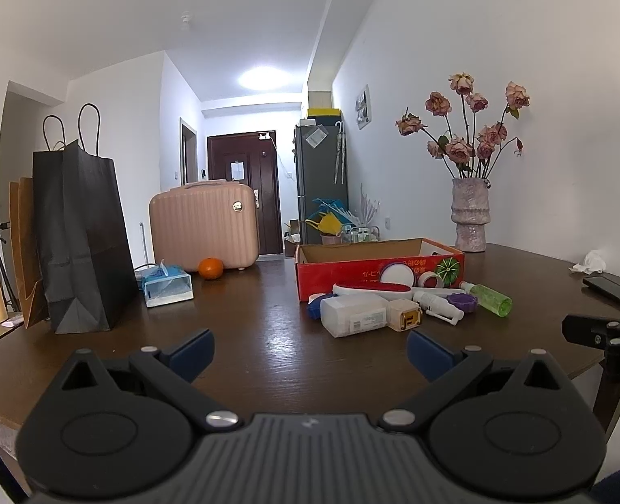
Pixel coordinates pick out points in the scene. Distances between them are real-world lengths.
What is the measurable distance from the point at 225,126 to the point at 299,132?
6.912ft

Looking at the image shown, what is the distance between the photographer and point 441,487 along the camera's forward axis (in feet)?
0.119

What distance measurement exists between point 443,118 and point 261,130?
161.24 inches

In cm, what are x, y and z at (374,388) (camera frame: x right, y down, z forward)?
(6.4, 13.5, 27.5)

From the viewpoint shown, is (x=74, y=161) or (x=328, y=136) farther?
(x=328, y=136)

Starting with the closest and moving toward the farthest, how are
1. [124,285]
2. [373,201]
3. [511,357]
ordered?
1. [511,357]
2. [124,285]
3. [373,201]

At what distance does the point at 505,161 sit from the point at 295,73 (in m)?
3.584

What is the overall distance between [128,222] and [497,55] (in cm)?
322.7

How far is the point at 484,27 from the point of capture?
0.792m

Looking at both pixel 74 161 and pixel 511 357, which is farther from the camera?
pixel 74 161

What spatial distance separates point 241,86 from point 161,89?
1.611 metres

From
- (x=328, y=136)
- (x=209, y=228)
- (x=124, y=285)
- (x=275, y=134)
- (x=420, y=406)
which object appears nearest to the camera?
(x=420, y=406)

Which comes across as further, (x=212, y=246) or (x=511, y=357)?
(x=212, y=246)

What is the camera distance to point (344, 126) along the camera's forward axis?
3.215m

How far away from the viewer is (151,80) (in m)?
2.511

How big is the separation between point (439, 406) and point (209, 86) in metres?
4.695

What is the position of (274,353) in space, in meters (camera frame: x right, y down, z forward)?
(-0.045, 0.126, 0.360)

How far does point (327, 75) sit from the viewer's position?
3405mm

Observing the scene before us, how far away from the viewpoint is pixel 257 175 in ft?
16.275

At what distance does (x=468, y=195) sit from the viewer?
0.851 meters

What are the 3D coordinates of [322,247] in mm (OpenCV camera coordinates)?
(30, -10, 756)

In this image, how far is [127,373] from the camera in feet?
0.249

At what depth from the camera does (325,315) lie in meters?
0.411
